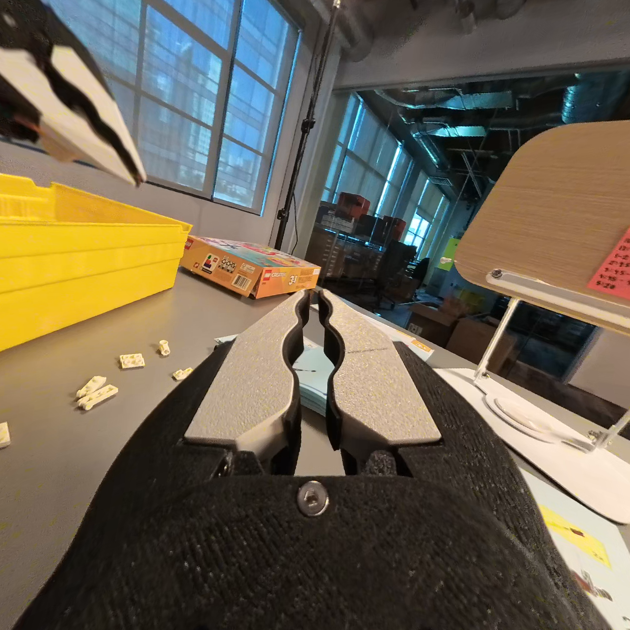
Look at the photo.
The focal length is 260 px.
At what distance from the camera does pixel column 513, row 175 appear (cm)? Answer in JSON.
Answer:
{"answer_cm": 37.6}
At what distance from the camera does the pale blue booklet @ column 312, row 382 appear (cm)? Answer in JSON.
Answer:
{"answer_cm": 25.7}
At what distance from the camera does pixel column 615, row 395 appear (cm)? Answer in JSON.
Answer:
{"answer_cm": 279.3}
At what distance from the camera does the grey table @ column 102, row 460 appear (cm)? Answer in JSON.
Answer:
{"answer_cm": 15.2}
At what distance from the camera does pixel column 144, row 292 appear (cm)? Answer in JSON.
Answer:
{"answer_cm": 34.9}
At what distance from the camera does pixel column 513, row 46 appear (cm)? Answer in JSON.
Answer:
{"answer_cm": 209.2}
